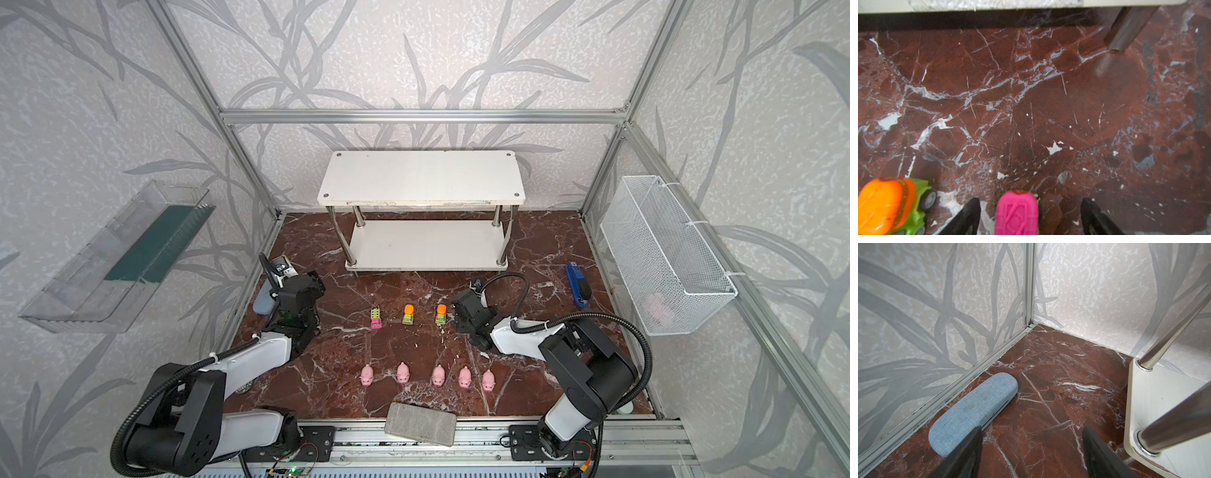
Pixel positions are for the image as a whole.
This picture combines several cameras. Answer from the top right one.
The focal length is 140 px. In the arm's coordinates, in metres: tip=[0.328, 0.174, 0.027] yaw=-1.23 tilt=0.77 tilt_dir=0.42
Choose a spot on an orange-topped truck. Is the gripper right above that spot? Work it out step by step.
Orange-topped truck: at (885, 209)
Spot straight below the gripper: (1026, 204)
Error right in the picture ≈ -0.082 m
Error up in the picture ≈ -0.001 m
Picture right, in the arm's axes = (cos(yaw), sin(yaw)) = (cos(-1.23), sin(-1.23)) = (0.334, -0.942)
Picture up, in the arm's axes = (-sin(yaw), cos(yaw)) = (0.942, 0.334)
Move = error right × picture right + error up × picture up = -0.082 × (0.334, -0.942) + (-0.001) × (0.942, 0.334) = (-0.028, 0.077) m
New position = tip + move = (0.328, 0.174) + (-0.028, 0.077) = (0.300, 0.251) m
Distance to move = √((-0.028)² + 0.077²) = 0.082 m
Lined up (within 0.02 m)? 0.082 ≥ 0.02, so no
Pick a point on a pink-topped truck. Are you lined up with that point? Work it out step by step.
Pink-topped truck: at (1017, 218)
Spot straight below the gripper: (1026, 204)
Error right in the picture ≈ -0.005 m
Error up in the picture ≈ -0.005 m
Picture right, in the arm's axes = (cos(yaw), sin(yaw)) = (cos(-1.23), sin(-1.23)) = (0.334, -0.942)
Picture up, in the arm's axes = (-sin(yaw), cos(yaw)) = (0.942, 0.334)
Move = error right × picture right + error up × picture up = -0.005 × (0.334, -0.942) + (-0.005) × (0.942, 0.334) = (-0.006, 0.003) m
New position = tip + move = (0.328, 0.174) + (-0.006, 0.003) = (0.322, 0.177) m
Distance to move = √((-0.006)² + 0.003²) = 0.007 m
Lined up (within 0.02 m)? 0.007 < 0.02, so yes
